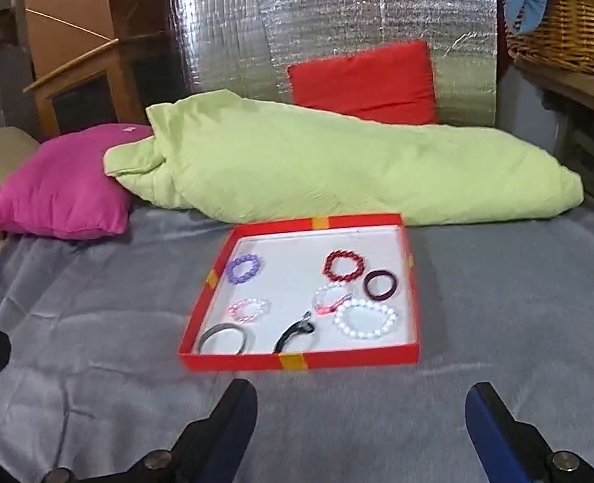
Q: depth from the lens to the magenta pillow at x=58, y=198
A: 68 cm
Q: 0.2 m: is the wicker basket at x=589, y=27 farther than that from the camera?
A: yes
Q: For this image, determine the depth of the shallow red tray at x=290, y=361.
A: 37 cm
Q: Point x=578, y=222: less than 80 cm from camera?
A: yes
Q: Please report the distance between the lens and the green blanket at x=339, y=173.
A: 59 cm
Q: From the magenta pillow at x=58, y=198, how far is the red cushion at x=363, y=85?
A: 83 cm
